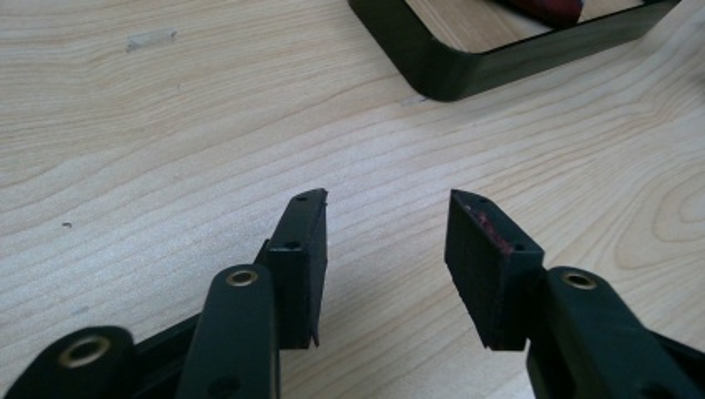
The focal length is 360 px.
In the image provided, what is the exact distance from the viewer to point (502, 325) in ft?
0.247

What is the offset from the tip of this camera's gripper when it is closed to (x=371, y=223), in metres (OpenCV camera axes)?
(-0.003, 0.003, 0.028)

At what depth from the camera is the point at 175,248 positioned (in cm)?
12.3

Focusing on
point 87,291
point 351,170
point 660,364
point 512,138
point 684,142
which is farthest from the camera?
point 684,142

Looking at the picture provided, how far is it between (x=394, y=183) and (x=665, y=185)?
143 millimetres

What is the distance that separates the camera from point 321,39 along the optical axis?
184 millimetres

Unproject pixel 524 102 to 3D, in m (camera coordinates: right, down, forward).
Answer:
(0.092, -0.051, 0.189)

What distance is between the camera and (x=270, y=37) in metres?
0.178

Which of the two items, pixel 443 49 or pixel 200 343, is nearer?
pixel 200 343

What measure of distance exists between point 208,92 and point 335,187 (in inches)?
2.76

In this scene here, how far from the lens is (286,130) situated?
154 millimetres

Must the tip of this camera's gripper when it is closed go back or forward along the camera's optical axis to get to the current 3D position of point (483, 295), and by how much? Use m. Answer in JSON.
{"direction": "back", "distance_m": 0.032}

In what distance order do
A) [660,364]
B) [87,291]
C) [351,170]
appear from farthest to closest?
1. [351,170]
2. [87,291]
3. [660,364]

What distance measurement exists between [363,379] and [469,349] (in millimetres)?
39

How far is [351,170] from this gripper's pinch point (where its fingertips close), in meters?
0.044

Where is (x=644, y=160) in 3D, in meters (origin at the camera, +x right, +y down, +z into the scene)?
(0.152, -0.020, 0.185)

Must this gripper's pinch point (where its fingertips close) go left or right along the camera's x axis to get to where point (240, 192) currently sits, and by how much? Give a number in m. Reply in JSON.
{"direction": "left", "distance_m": 0.053}

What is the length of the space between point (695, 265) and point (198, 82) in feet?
0.771

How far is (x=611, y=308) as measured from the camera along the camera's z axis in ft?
0.196

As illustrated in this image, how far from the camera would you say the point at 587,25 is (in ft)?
0.595

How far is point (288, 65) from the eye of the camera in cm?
17.1

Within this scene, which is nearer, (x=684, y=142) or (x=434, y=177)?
(x=434, y=177)

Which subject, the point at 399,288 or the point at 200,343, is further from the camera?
the point at 399,288

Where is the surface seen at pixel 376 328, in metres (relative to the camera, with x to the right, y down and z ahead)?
(0.009, 0.044, 0.123)

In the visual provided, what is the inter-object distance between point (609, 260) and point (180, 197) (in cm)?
17.7

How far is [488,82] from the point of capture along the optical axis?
0.585ft

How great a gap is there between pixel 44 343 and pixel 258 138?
96mm
